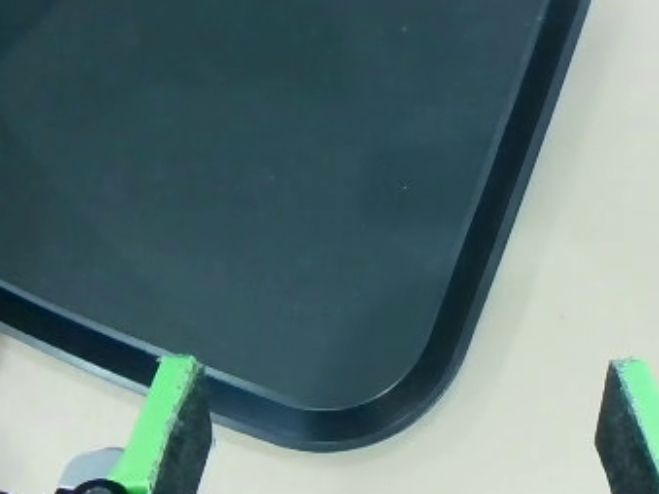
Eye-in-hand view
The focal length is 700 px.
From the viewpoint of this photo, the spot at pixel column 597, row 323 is 28.8 centimeters away.
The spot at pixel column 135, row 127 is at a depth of 28.2 centimeters.
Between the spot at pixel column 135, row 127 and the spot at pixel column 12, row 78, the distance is 6.3 centimeters.
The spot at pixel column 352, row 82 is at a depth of 27.8 centimeters.
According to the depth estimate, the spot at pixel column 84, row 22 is 27.8 centimeters from the camera.
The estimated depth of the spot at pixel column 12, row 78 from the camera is 28.1 centimeters.
